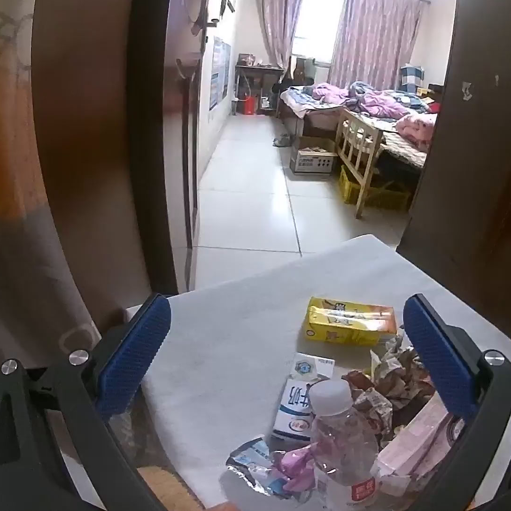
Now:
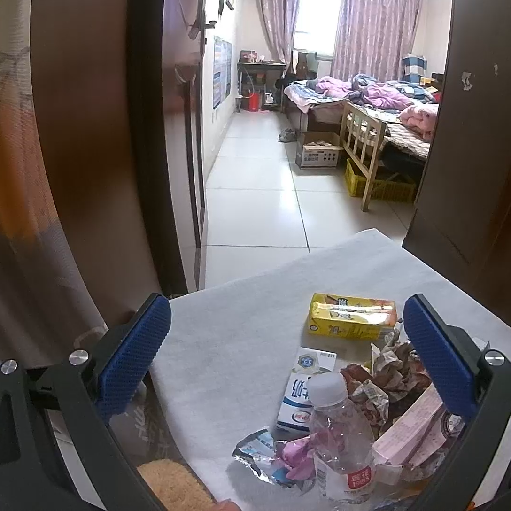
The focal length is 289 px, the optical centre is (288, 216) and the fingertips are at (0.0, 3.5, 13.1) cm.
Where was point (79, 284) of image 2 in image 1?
[66, 275]
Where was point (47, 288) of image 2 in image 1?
[30, 277]
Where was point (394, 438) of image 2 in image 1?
[400, 448]
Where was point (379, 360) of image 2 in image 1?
[382, 367]
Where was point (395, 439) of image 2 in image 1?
[401, 449]
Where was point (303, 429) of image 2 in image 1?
[300, 439]
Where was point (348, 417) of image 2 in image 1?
[351, 426]
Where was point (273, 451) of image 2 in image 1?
[270, 461]
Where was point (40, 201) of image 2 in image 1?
[29, 180]
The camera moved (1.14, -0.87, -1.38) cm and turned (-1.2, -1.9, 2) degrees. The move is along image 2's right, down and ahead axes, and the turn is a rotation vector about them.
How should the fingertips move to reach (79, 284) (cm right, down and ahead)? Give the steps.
In image 1: (66, 275)
Lens distortion: too large to triangulate
Depth by eye ≈ 19.9 cm
Right of the camera ≈ -18.3 cm
Down from the camera ≈ 5.9 cm
From the fingertips = (right, down, depth) - fingertips = (-18.3, 5.9, 19.9) - (0.0, 3.5, 13.1) = (-18.3, 2.4, 6.8) cm
Between the fingers? no
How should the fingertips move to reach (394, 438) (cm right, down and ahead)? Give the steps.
In image 1: (400, 448)
Lens distortion: too large to triangulate
Depth by eye ≈ 17.0 cm
Right of the camera ≈ 8.6 cm
Down from the camera ≈ 17.9 cm
From the fingertips = (right, down, depth) - fingertips = (8.6, 17.9, 17.0) - (0.0, 3.5, 13.1) = (8.6, 14.4, 3.9) cm
Between the fingers? no
